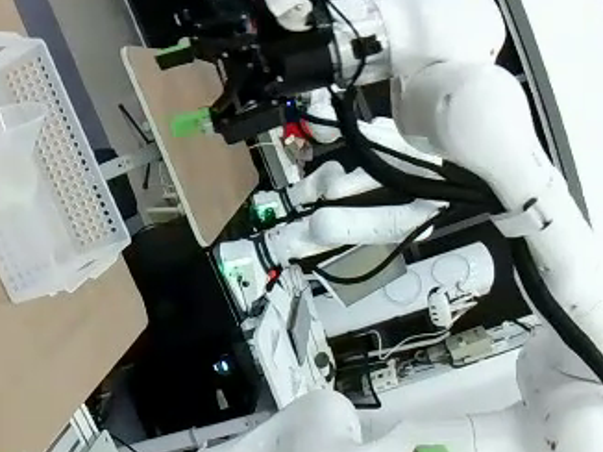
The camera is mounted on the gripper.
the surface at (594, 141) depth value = 447cm.
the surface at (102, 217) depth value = 83cm.
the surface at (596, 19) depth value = 427cm.
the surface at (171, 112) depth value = 196cm.
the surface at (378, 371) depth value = 472cm.
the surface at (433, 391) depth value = 479cm.
